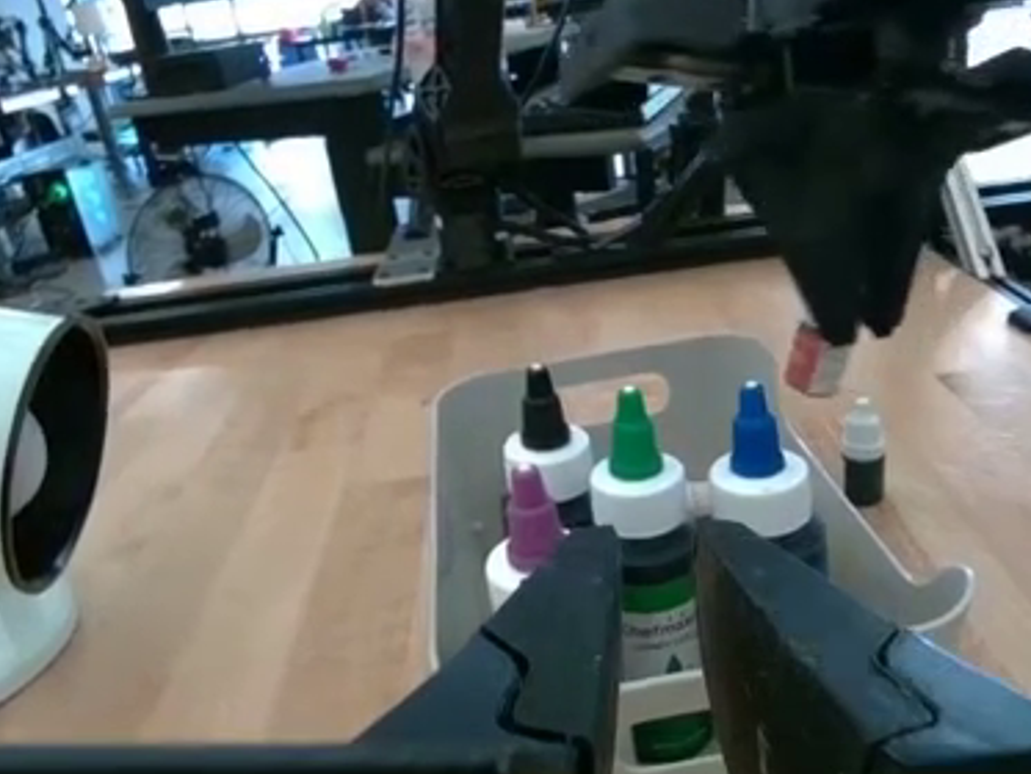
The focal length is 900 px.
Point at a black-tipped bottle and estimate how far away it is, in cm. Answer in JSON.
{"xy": [543, 432], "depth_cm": 27.2}
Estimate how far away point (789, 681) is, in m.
0.074
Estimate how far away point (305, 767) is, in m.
0.036
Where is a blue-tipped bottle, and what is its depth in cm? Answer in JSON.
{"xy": [758, 474], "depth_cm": 24.5}
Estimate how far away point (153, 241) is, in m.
3.374
